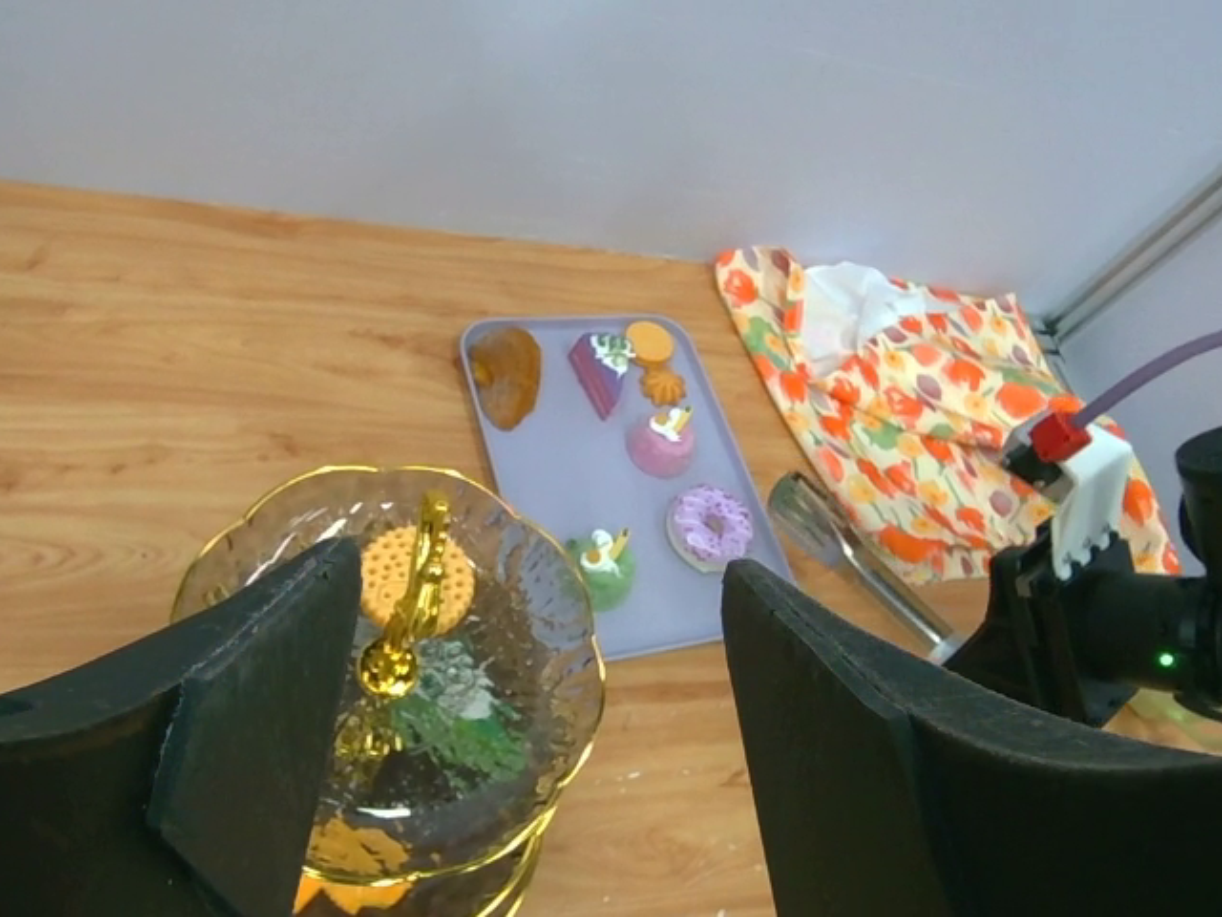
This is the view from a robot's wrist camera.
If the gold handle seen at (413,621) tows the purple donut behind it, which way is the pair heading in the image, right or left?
left

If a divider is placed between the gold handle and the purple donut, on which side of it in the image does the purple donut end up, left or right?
right

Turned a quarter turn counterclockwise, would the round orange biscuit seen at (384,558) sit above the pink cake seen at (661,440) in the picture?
no

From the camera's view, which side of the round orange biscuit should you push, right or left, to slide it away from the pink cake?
right

